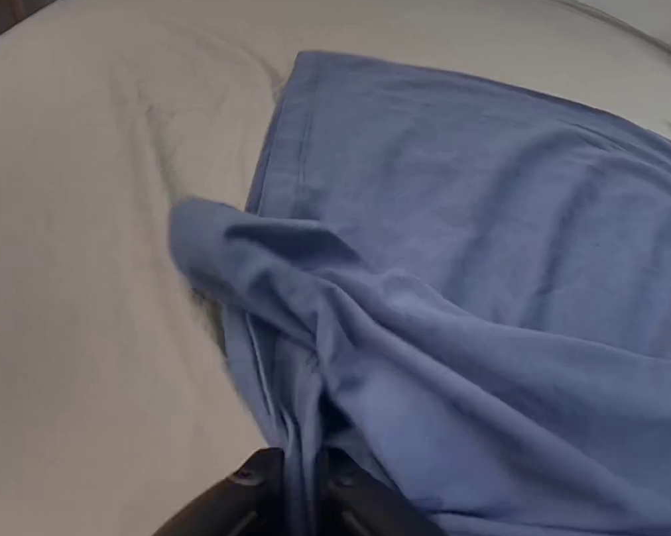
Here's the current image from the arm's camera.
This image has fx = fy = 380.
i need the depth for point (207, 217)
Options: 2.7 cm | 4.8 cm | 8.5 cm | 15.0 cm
15.0 cm
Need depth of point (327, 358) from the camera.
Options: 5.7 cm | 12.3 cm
12.3 cm
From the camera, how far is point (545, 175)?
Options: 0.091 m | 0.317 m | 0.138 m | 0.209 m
0.209 m
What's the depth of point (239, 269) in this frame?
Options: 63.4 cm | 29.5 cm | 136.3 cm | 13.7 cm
13.7 cm
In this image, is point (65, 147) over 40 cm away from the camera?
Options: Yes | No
No
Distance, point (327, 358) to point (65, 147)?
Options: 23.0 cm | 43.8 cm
23.0 cm
